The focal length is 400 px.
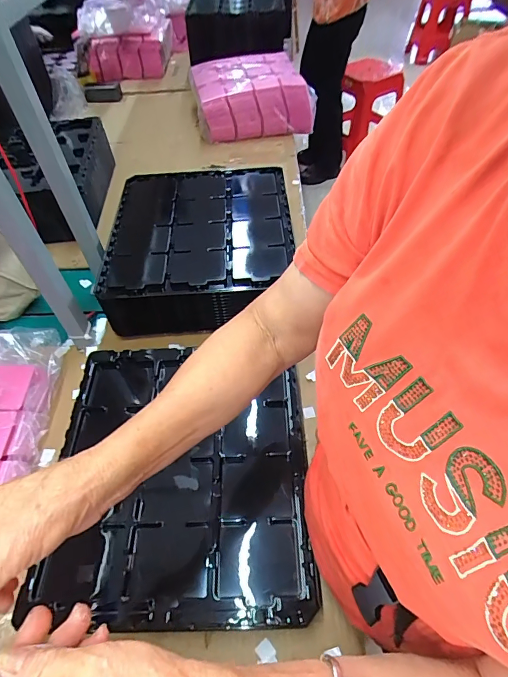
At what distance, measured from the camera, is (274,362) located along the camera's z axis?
39.6cm

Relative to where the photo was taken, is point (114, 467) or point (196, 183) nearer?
point (114, 467)

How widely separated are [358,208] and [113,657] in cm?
31.4

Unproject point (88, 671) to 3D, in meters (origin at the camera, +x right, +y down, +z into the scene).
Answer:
(-0.091, 0.183, 0.217)

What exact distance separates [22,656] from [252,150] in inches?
50.34

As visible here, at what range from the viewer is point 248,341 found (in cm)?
37.6

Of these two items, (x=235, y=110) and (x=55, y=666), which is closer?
(x=55, y=666)

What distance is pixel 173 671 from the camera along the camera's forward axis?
226 millimetres

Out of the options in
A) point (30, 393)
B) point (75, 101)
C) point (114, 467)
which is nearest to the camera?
point (114, 467)

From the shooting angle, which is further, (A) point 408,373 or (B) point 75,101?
(B) point 75,101

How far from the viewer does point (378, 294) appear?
0.812ft

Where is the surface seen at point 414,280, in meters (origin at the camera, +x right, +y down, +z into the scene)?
(0.094, -0.034, 0.230)

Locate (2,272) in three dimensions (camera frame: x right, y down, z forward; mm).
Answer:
(-466, -122, 733)

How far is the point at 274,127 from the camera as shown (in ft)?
4.22

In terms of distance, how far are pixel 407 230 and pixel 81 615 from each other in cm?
32.8

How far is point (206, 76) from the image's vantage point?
4.023 ft

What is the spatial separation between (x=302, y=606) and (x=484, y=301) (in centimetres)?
39.2

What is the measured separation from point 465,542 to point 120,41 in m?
1.87

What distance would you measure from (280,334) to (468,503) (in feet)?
0.69

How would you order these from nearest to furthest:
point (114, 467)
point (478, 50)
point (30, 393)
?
point (478, 50)
point (114, 467)
point (30, 393)

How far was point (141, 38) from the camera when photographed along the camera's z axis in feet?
5.02

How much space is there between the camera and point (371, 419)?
10.20 inches

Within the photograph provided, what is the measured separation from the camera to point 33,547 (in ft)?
0.78
